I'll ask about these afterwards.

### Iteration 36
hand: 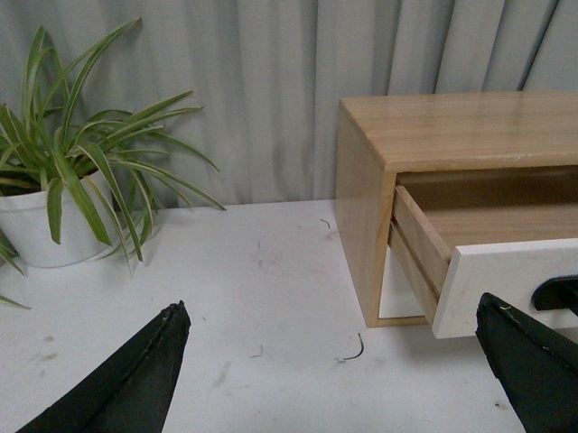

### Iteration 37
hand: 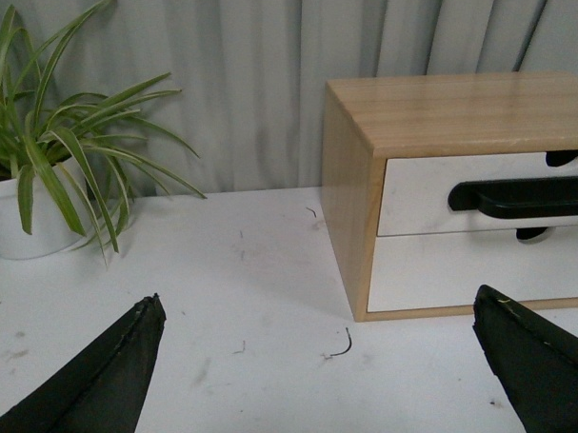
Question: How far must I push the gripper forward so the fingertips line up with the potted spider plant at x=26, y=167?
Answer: 0.318 m.

